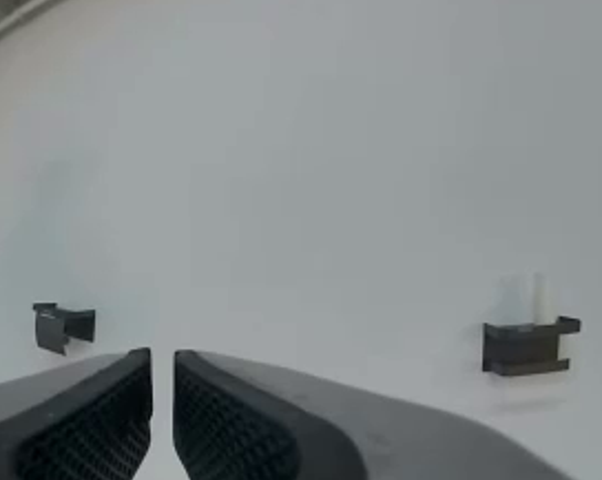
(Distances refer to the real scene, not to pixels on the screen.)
how far apart point (364, 191) and point (209, 116)
About 0.488 m.
how far apart point (302, 209) and point (368, 233)
About 0.167 m.
how far apart point (76, 191) and point (67, 335)
About 0.506 m.
